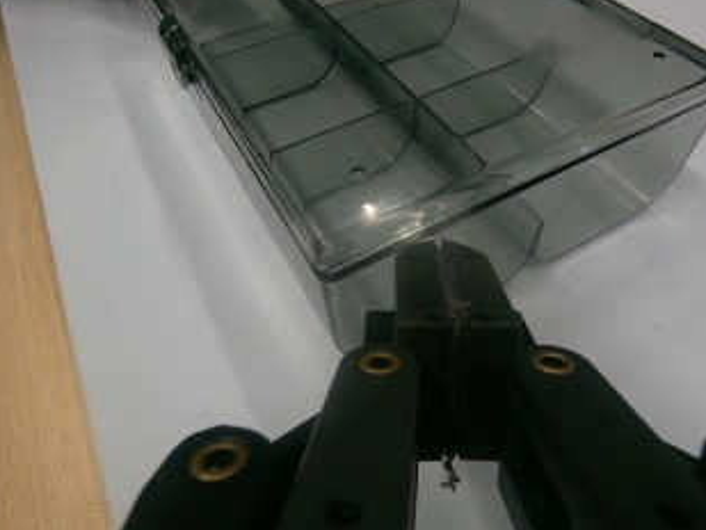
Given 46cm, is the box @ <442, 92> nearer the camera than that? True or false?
True.
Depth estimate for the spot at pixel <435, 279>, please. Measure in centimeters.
8.4
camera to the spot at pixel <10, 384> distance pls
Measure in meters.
0.148
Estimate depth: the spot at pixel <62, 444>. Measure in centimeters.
13.4
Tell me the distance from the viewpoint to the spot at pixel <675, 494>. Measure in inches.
1.9
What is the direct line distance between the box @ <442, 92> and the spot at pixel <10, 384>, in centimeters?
17.7
